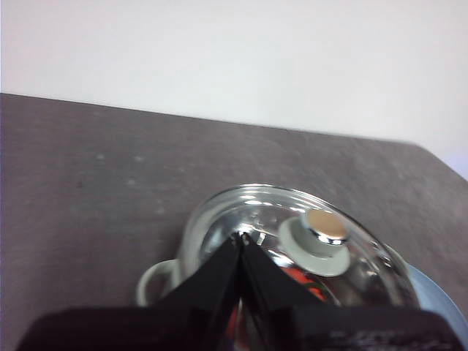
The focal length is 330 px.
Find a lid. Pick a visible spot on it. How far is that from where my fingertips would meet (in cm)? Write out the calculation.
Where the fingertips would meet: pixel (239, 243), depth ≈ 13.3 cm
Lid: pixel (322, 248), depth ≈ 28.2 cm
Ahead = object depth - fingertip depth = 28.2 - 13.3 = 14.9 cm
Right of the fingertips ≈ 7.1 cm
Down from the fingertips ≈ 3.4 cm
Distance = sqrt(ahead^2 + right^2 + down^2) = sqrt(14.9^2 + 7.1^2 + 3.4^2) = 16.9 cm
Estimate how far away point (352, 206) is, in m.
0.694
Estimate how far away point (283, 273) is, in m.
0.096
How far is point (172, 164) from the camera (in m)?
0.629
